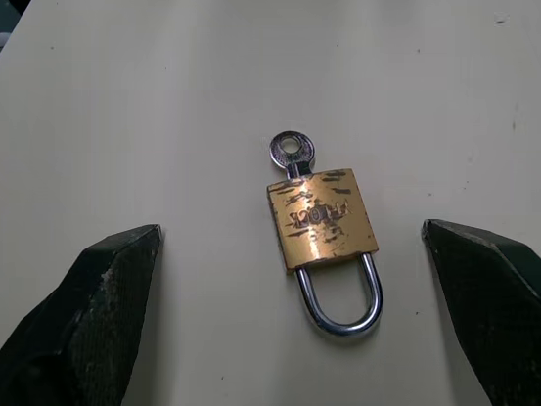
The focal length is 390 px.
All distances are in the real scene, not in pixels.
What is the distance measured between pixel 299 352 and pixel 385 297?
0.026 meters

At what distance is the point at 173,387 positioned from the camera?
0.089 m

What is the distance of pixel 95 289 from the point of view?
6.5 centimetres

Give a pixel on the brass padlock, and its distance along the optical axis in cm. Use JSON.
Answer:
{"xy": [323, 221], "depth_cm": 9.7}

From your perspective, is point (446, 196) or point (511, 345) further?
point (446, 196)

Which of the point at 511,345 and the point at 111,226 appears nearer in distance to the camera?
the point at 511,345

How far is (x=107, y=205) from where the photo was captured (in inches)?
4.26

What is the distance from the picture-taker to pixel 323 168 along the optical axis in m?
0.112

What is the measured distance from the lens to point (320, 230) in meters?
0.096

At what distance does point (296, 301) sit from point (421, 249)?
36 mm

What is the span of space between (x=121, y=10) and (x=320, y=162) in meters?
0.096

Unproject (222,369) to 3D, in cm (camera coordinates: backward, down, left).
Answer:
(-9.1, 4.0, 1.1)

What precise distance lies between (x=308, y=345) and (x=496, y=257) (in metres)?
0.046

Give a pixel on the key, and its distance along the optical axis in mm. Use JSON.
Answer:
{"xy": [291, 149], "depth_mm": 113}

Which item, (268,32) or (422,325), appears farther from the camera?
(268,32)

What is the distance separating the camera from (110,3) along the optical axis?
14.1 cm

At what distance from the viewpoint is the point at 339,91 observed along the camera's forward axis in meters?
0.123

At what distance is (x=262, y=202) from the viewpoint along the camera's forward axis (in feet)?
0.354

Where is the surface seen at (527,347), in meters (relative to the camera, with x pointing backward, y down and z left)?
(-0.065, 0.024, -0.042)
